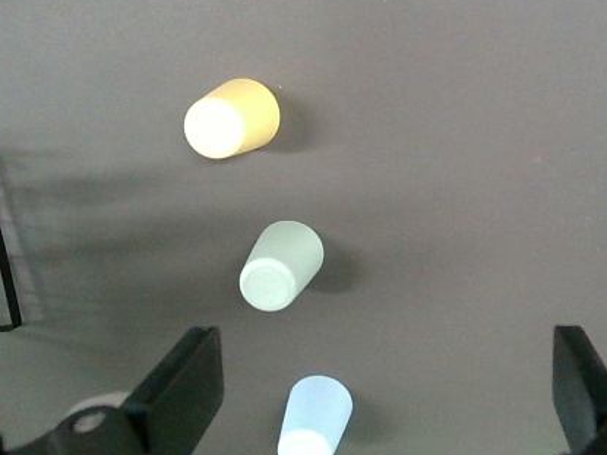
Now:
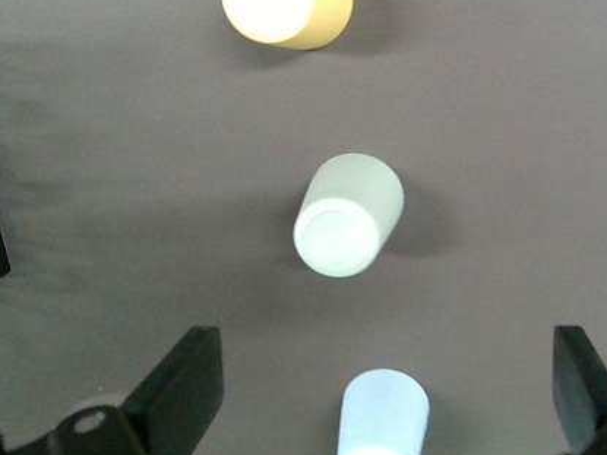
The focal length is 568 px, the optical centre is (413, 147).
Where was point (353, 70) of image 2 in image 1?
[281, 163]
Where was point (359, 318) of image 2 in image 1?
[296, 340]
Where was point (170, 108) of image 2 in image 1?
[149, 195]
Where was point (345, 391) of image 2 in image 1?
[290, 392]
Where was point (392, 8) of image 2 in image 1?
[306, 119]
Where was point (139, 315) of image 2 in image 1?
[130, 347]
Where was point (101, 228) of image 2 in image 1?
[99, 284]
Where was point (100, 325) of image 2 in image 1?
[99, 357]
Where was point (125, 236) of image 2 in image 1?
[117, 288]
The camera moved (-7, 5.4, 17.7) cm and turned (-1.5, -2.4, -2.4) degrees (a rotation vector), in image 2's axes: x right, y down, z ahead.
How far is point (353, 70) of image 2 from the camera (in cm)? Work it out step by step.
Same point in image 1: (281, 163)
Lens distortion: small
Without the rotation = (281, 163) rotated by (1.5, 2.4, 2.4) degrees = (306, 143)
Disparity in y = 143 − 70 = 73 px
Pixels from centre = 143 − 147 = -4 px
Depth = (focal length × move down − pixels from centre × move ahead) ÷ disparity = (568 × 5.4 − (-4) × 17.7) ÷ 73 = (3067.2 − (-70.8)) ÷ 73 = 3138 ÷ 73 = 43.0 cm
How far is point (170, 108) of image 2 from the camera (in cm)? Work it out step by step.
Same point in image 1: (149, 195)
Lens distortion: small
Without the rotation = (149, 195) rotated by (1.5, 2.4, 2.4) degrees = (176, 169)
Disparity in y = 169 − 108 = 61 px
Pixels from centre = 169 − 147 = 22 px
Depth = (focal length × move down − pixels from centre × move ahead) ÷ disparity = (568 × 5.4 − 22 × 17.7) ÷ 61 = (3067.2 − 389.4) ÷ 61 = 2677.8 ÷ 61 = 43.9 cm
